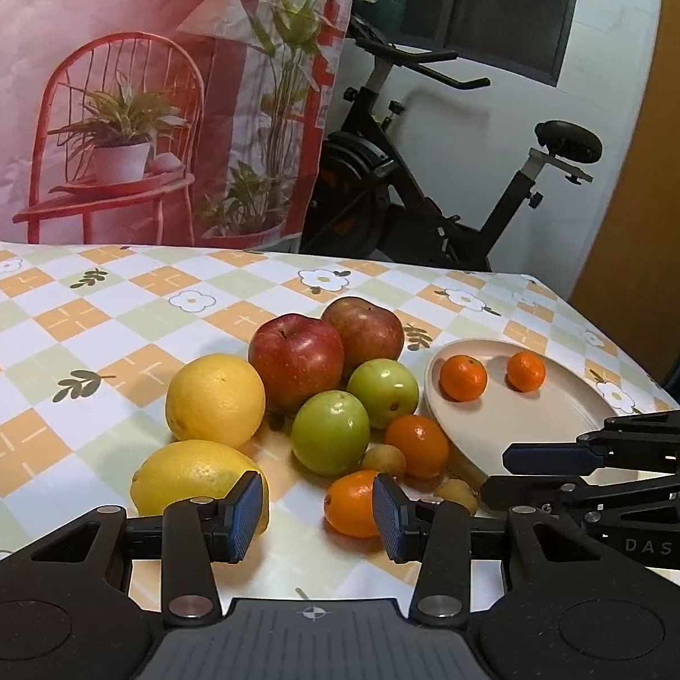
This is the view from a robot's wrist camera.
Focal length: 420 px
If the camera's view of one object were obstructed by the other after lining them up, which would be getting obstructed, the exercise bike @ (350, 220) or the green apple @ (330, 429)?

The exercise bike.

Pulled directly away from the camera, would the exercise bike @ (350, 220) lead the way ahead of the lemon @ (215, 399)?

Yes.

